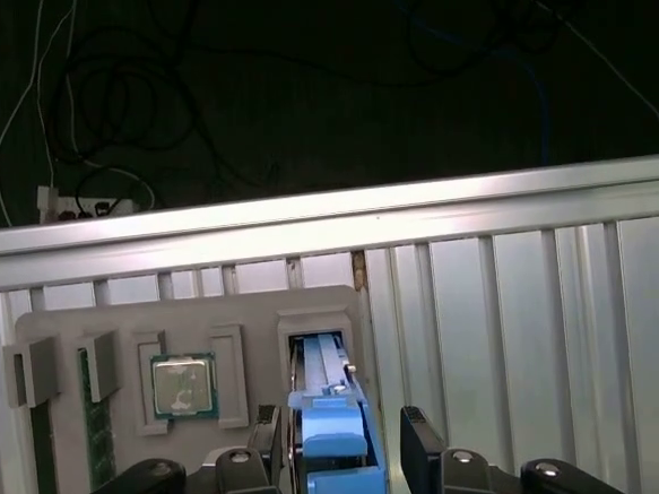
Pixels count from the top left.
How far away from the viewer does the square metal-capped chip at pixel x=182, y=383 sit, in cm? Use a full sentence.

The range from the camera to the square metal-capped chip at pixel x=182, y=383 is 25.2 cm.

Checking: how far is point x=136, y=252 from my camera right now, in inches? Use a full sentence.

The estimated depth of point x=136, y=252 from the camera is 10.6 in.

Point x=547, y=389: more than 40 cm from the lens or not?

no

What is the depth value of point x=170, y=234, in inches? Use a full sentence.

From the viewpoint of this photo, point x=170, y=234 is 10.7 in away.

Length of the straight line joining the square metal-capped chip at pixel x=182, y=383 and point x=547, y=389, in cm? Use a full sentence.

A string stretched from the square metal-capped chip at pixel x=182, y=383 to point x=547, y=389 would measure 22.4 cm.

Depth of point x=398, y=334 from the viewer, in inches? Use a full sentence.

From the viewpoint of this photo, point x=398, y=334 is 11.0 in away.

